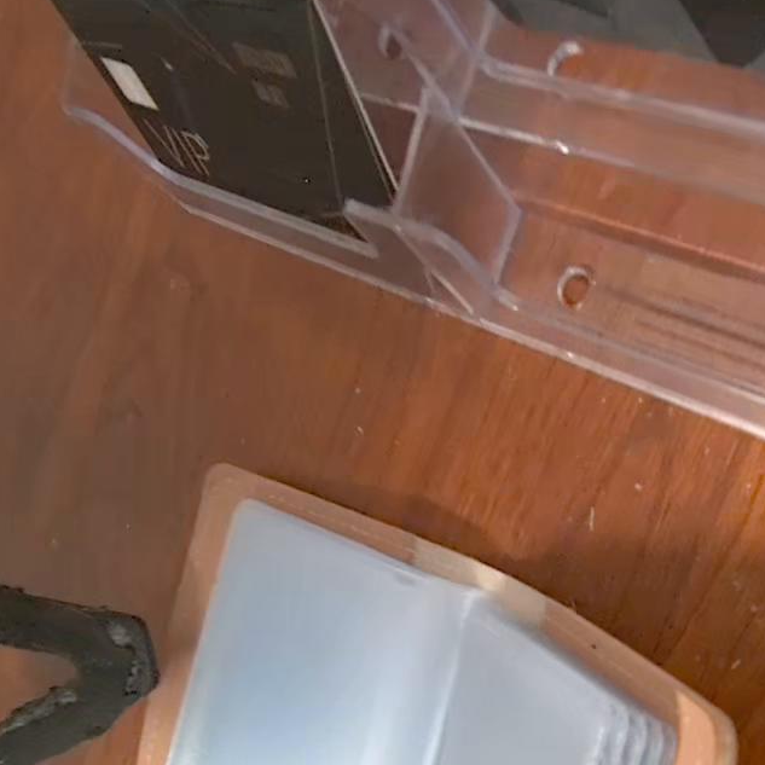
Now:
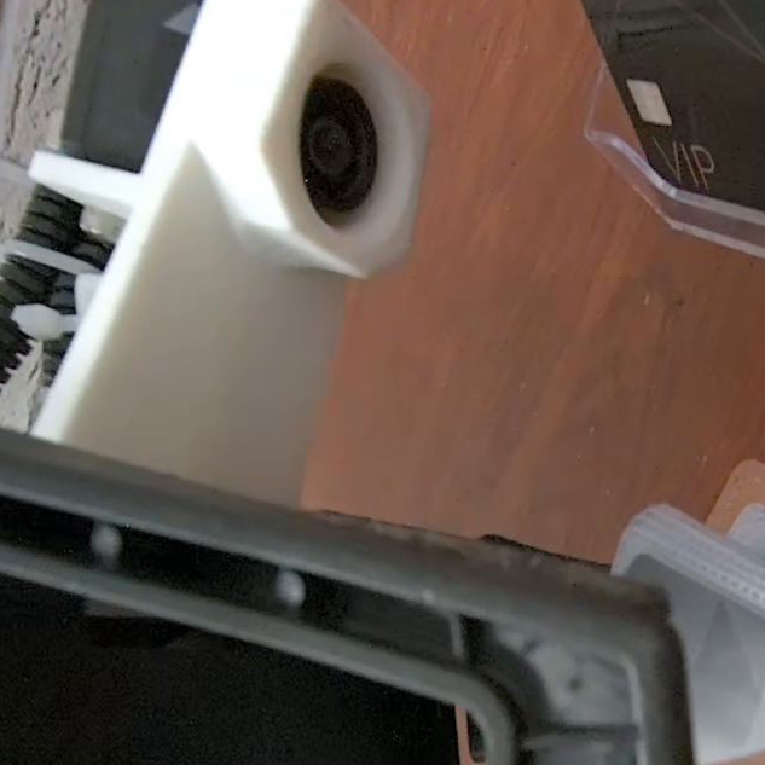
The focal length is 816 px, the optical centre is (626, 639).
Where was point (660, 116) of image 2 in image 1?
[144, 99]
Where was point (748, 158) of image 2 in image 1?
[234, 150]
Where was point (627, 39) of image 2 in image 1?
[90, 19]
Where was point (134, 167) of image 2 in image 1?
out of view
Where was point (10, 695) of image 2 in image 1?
out of view
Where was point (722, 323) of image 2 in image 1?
[245, 308]
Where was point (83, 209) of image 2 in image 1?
out of view
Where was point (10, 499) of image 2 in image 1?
moved
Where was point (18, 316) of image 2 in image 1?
out of view
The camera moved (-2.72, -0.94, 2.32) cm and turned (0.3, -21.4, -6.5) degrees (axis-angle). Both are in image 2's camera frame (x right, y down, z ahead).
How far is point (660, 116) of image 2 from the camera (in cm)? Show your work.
Match in image 1: (144, 99)
Lens distortion: small, but non-square pixels can throw off triangulation
Depth by eye ≈ 17.3 cm
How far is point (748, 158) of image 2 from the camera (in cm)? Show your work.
Match in image 1: (234, 150)
Lens distortion: small, but non-square pixels can throw off triangulation
Depth by eye ≈ 16.0 cm
